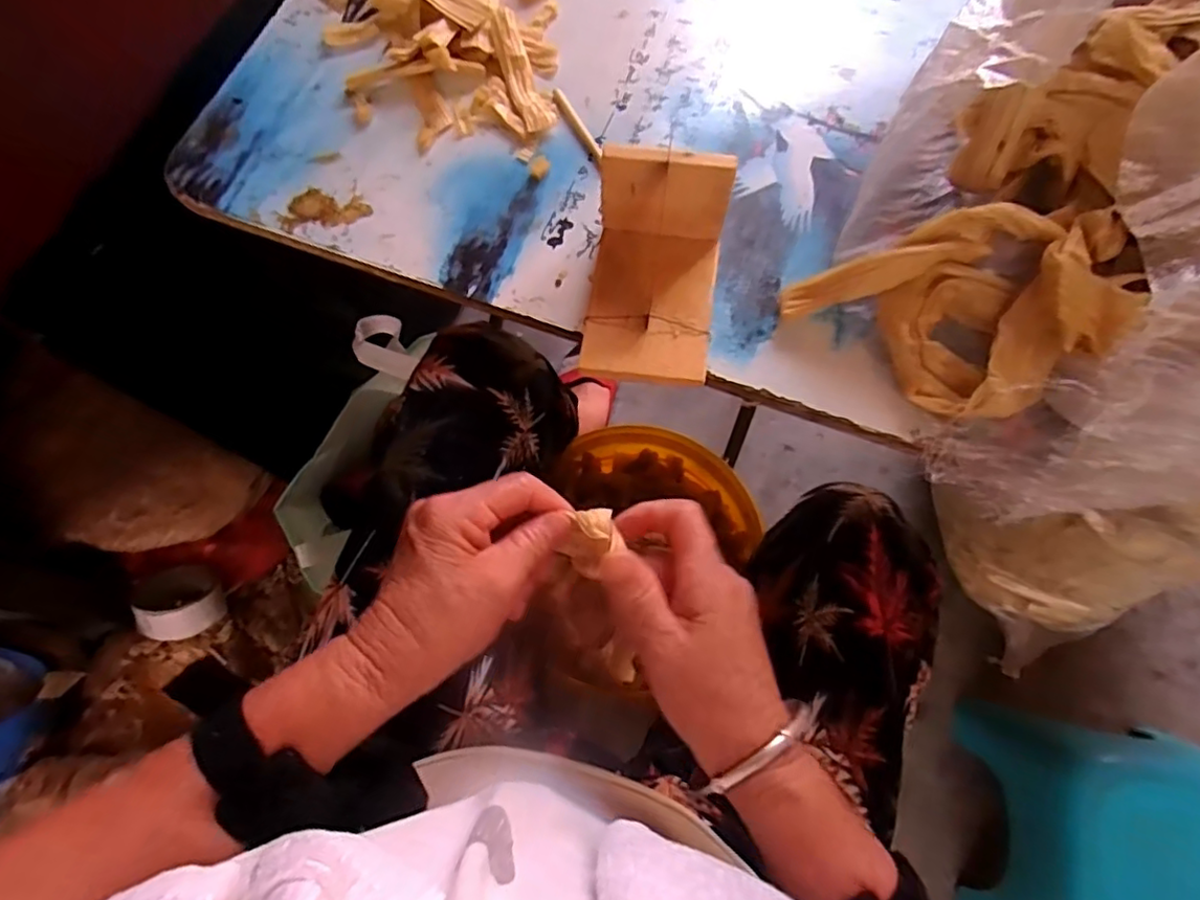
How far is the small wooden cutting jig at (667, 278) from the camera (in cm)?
36.3
